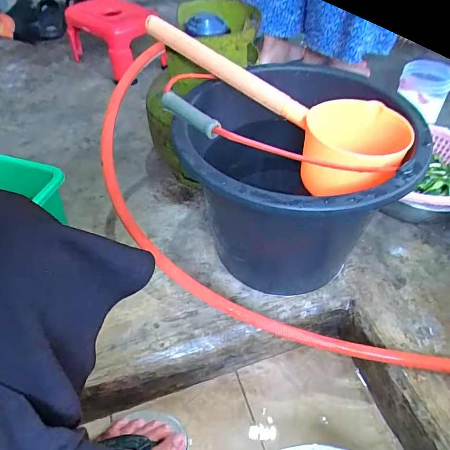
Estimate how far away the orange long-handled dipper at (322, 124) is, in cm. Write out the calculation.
Opposite edges: (146, 32), (414, 134)
Real span ≈ 40.7 cm
Apparent span = sqrt((414 - 146)^2 + (134 - 32)^2) = 287 px
Focal length ≈ 370 px
Depth = focal length * real span / apparent span = 370 * 40.7 / 287 = 52.5 cm
